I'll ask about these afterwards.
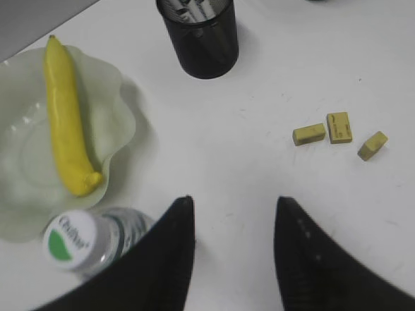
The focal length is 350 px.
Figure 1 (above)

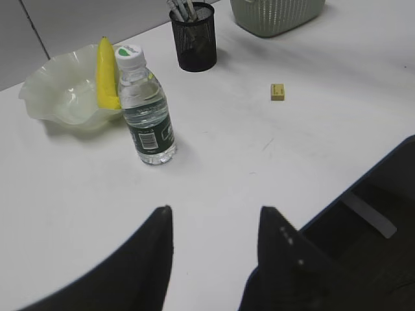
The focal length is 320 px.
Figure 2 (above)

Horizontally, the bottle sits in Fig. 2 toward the left.
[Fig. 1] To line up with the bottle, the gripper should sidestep left.
